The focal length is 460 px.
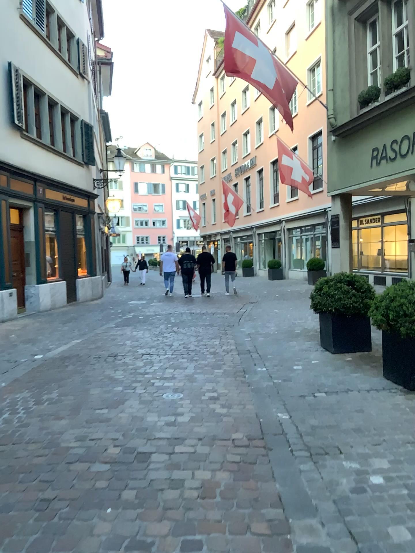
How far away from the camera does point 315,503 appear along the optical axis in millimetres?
2398

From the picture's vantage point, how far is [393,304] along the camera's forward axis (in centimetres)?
413

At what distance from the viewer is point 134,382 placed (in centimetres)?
457

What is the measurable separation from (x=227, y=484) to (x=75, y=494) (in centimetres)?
82

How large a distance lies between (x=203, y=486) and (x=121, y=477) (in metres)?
0.48

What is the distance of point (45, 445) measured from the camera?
3.13 m

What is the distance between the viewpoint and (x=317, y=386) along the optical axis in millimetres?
4410

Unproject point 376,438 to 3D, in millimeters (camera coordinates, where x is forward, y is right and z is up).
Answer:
(3170, 1166, -1157)

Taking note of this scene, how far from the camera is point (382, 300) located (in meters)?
4.44

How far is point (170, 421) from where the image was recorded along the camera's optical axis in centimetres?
352

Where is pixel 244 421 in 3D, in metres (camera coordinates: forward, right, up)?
(3.56, 0.29, -1.17)

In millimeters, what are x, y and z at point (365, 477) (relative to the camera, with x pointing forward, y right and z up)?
(2641, 909, -1187)

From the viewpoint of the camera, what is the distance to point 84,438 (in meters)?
3.21

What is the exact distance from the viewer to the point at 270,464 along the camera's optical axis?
2.84 m
